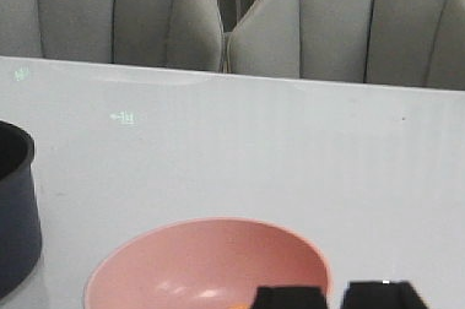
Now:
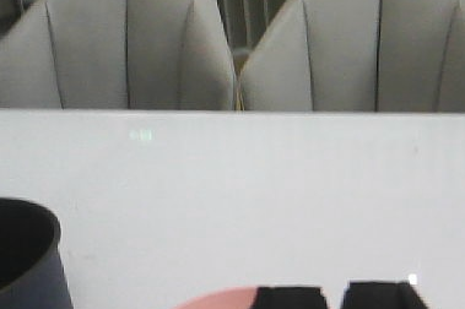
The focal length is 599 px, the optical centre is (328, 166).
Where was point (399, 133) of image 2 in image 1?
[387, 100]
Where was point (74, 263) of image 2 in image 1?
[46, 196]
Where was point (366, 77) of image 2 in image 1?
[356, 51]
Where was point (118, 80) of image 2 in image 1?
[103, 34]
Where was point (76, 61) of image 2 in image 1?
[61, 13]
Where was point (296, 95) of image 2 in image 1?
[284, 63]
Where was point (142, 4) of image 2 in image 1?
out of view
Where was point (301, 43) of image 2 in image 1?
[293, 11]
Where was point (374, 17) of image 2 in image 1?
out of view
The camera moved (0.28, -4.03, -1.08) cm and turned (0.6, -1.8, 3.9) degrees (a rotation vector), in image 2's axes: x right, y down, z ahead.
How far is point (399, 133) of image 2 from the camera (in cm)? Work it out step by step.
Match in image 1: (387, 100)
Lens distortion: small
Without the rotation = (387, 100) rotated by (-0.6, 1.8, -3.9) degrees = (402, 102)
Parallax in y = 102 - 133 = -31 px
Pixels from centre = 102 - 166 = -64 px
Depth = (focal length × move down - pixels from centre × move ahead) / parallax = (599 × (-4.03) - (-64) × (-1.08)) / (-31) = (-2413.97 - 69.12) / (-31) = -2483.09 / (-31) = 80.1 cm
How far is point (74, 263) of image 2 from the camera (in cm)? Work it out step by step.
Match in image 1: (46, 196)
Lens distortion: small
Without the rotation = (46, 196) rotated by (-0.6, 1.8, -3.9) degrees = (71, 220)
Parallax in y = 220 - 263 = -43 px
Pixels from centre = 220 - 166 = 54 px
Depth = (focal length × move down - pixels from centre × move ahead) / parallax = (599 × (-4.03) - 54 × (-1.08)) / (-43) = (-2413.97 - (-58.32)) / (-43) = -2355.65 / (-43) = 54.8 cm
